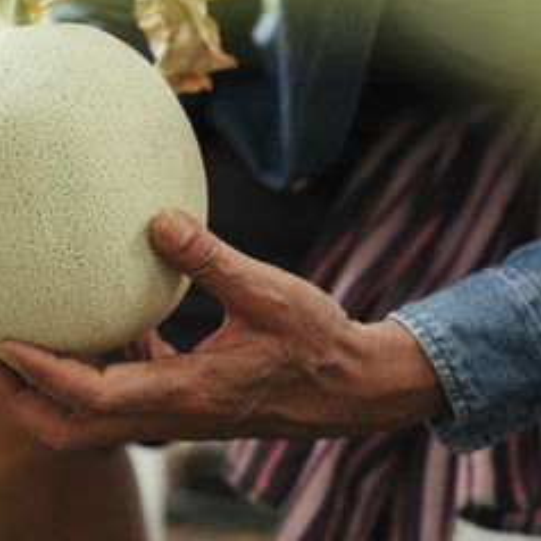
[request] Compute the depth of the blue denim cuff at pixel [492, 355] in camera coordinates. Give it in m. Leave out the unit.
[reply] 0.798
